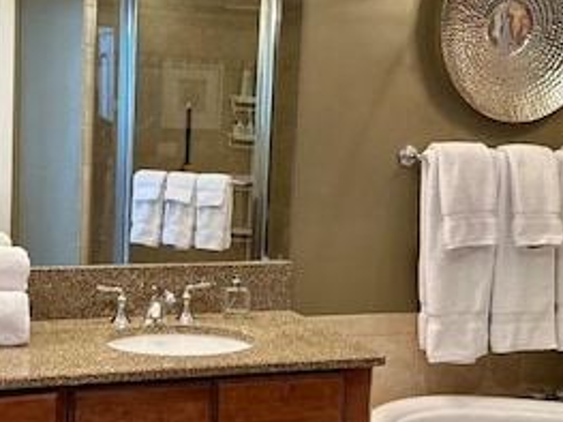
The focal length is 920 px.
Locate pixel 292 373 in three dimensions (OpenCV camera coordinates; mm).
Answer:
(23, 406, 2330)

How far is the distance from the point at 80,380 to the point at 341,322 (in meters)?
1.11

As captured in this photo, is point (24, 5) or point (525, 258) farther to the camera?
point (525, 258)

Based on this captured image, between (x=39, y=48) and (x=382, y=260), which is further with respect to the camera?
(x=382, y=260)

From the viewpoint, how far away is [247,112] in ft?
9.19

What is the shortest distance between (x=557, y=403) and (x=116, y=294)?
149cm

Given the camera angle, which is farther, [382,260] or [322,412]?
[382,260]

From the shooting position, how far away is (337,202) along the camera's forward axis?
2.93 m

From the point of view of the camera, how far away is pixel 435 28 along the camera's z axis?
2999 mm

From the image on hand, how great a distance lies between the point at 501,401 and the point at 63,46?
1787 millimetres

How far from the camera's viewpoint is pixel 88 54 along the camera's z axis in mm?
2584

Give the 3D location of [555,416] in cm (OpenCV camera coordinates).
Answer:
(86, 65, 307)

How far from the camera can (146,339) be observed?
255 cm

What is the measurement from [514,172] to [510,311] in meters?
0.44

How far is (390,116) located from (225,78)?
558 millimetres

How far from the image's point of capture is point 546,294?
10.2 ft

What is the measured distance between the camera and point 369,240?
300 centimetres

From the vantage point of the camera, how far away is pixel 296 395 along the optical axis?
2346 mm

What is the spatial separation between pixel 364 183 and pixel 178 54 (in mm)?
725

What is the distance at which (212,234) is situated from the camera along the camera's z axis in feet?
9.15

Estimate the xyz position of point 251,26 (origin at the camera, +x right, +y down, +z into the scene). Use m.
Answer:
(-0.09, -0.55, 2.77)
